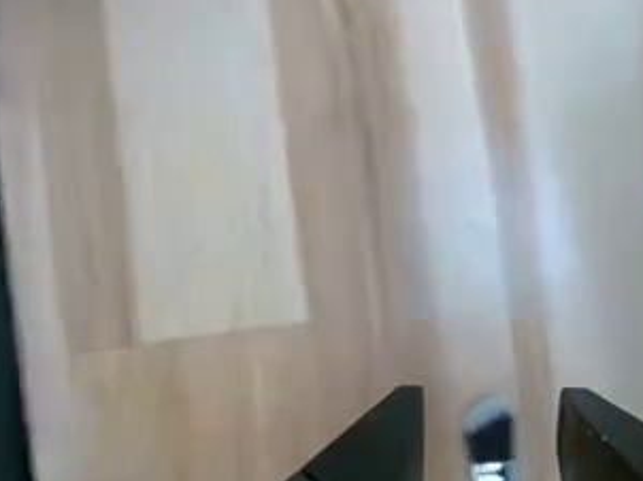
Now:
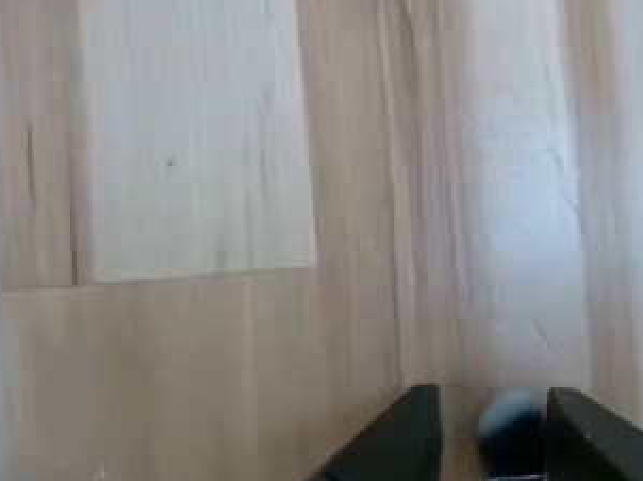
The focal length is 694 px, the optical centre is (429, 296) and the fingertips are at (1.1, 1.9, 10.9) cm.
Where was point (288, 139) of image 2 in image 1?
[281, 227]
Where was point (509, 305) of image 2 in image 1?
[454, 343]
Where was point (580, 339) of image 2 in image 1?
[509, 369]
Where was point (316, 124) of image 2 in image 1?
[302, 215]
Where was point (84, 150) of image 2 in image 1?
[129, 242]
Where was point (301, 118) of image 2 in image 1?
[290, 210]
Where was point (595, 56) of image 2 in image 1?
[510, 151]
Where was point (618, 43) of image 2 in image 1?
[527, 141]
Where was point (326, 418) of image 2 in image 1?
[316, 435]
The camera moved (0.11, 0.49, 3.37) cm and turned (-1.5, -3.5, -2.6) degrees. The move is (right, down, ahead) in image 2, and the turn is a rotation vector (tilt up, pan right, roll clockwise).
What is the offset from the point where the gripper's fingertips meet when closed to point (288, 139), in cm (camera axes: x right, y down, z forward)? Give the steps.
In image 1: (281, 227)
Lens distortion: small
Without the rotation = (281, 227) rotated by (1.5, 3.5, 2.6) degrees = (328, 204)
Disparity in y = 204 − 139 = 65 px
Pixels from centre = 204 − 296 = -92 px
Depth = (focal length × move down − pixels from centre × move ahead) / disparity = (694 × 0.49 − (-92) × 3.37) / 65 = (340.06 − (-310.04)) / 65 = 650.1 / 65 = 10.0 cm
Right of the camera = (x − centre x) × depth / focal length = (288 − 429) × 10.0 / 694 = -2.0 cm
Down from the camera = (y − centre y) × depth / focal length = (139 − 296) × 10.0 / 694 = -2.3 cm
Offset = (right, down, depth) − fingertips = (-2.0, -2.3, 10.0) − (1.1, 1.9, 10.9) = (-3.1, -4.2, -0.9) cm
Would the fingertips close on that exact spot? no
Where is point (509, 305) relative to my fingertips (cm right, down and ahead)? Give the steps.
In image 1: (454, 343)
Lens distortion: small
Without the rotation = (454, 343) rotated by (1.5, 3.5, 2.6) degrees = (495, 327)
Disparity in y = 327 − 305 = 22 px
Pixels from centre = 327 − 296 = 31 px
Depth = (focal length × move down − pixels from centre × move ahead) / disparity = (694 × 0.49 − 31 × 3.37) / 22 = (340.06 − 104.47) / 22 = 235.59 / 22 = 10.7 cm
Right of the camera = (x − centre x) × depth / focal length = (509 − 429) × 10.7 / 694 = 1.2 cm
Down from the camera = (y − centre y) × depth / focal length = (305 − 296) × 10.7 / 694 = 0.1 cm
Offset = (right, down, depth) − fingertips = (1.2, 0.1, 10.7) − (1.1, 1.9, 10.9) = (0.1, -1.8, -0.2) cm
Would the fingertips close on that exact spot? maybe
